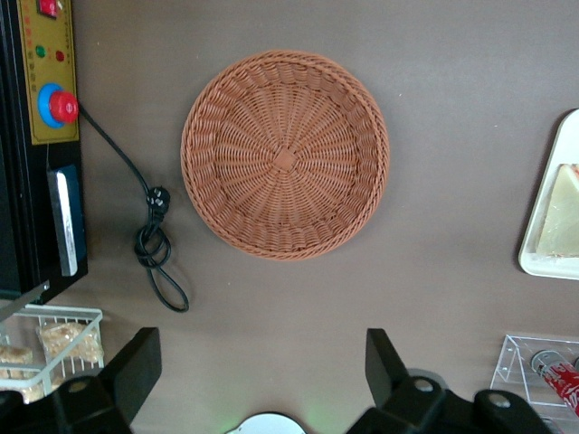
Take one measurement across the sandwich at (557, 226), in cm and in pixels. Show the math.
Actual span ≈ 13.9 cm
Edge pixels: (557, 172), (557, 257)
Span in pixels = 257 − 172 = 85 px
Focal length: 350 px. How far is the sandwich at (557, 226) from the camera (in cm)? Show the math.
Distance from the camera = focal length × actual span / span in pixels = 350 × 13.9 / 85 = 57.2 cm
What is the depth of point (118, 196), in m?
0.575
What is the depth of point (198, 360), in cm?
66.2
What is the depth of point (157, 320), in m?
0.641
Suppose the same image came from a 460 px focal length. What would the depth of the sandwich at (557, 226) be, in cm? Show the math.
Distance from the camera = focal length × actual span / span in pixels = 460 × 13.9 / 85 = 75.2 cm
